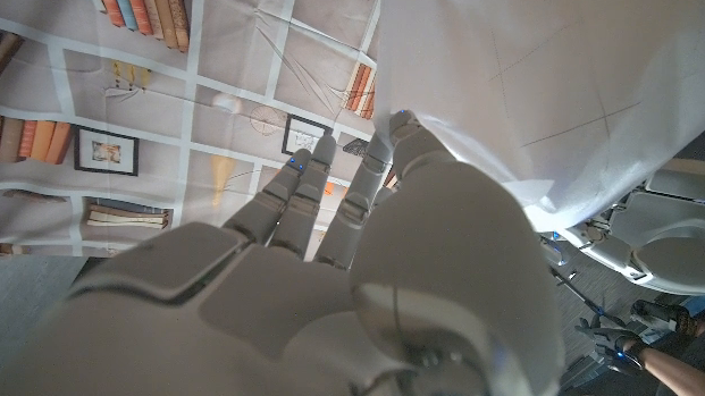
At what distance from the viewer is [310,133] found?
64.4 cm

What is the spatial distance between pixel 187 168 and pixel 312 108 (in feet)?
1.077

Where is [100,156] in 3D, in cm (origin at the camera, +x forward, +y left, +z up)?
(55.9, 54.6, 8.3)

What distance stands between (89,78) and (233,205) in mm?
350

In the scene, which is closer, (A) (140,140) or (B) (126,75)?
(B) (126,75)

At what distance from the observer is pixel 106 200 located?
1.991 ft

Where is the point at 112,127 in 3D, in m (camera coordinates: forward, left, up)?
(0.538, 0.499, 0.135)

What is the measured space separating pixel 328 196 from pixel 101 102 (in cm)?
51.7

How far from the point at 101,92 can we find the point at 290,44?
376 mm

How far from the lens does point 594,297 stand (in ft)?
4.794

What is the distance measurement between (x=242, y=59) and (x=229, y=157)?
20.8cm

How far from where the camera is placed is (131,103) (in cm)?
52.5

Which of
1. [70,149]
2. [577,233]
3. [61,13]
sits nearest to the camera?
[577,233]

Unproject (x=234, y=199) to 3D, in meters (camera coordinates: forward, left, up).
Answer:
(0.682, 0.316, -0.004)

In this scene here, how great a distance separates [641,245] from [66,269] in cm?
185.2

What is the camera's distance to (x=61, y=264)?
3.774 ft

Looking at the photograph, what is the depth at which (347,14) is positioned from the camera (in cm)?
53.9

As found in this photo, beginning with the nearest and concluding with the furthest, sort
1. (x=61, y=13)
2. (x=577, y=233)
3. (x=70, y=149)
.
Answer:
(x=577, y=233) → (x=61, y=13) → (x=70, y=149)

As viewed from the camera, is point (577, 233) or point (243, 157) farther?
point (243, 157)

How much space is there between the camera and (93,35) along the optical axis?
18.18 inches

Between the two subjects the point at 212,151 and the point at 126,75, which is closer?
the point at 126,75

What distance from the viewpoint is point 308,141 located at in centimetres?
65.1

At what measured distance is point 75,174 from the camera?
566 mm
